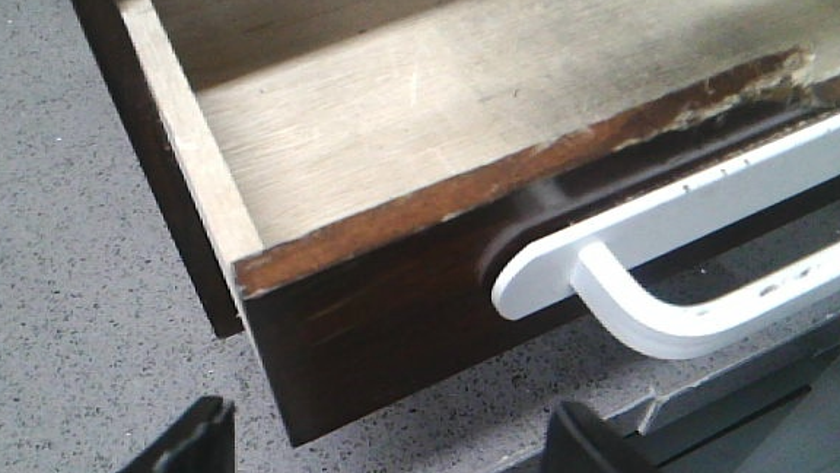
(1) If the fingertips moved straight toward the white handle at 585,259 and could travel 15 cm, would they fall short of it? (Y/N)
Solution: N
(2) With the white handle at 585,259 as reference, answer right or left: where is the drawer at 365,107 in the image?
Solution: left
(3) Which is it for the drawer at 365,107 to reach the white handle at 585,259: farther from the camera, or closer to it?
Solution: closer
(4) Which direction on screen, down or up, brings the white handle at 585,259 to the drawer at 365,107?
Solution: up
